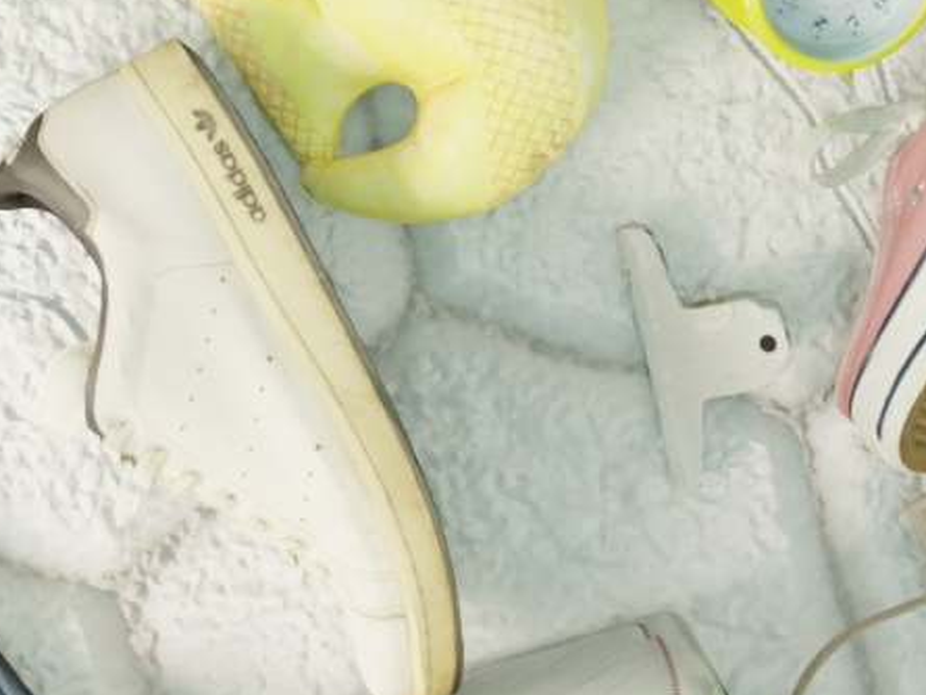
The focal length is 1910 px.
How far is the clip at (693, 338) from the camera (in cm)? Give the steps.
Edges: (635, 223), (695, 482)
True size ≈ 9.7 cm
Apparent size = √((695 − 635)² + (482 − 223)²) = 266 px
Distance from the camera = focal length × true size ÷ apparent size = 1910 × 9.7 ÷ 266 = 69.7 cm
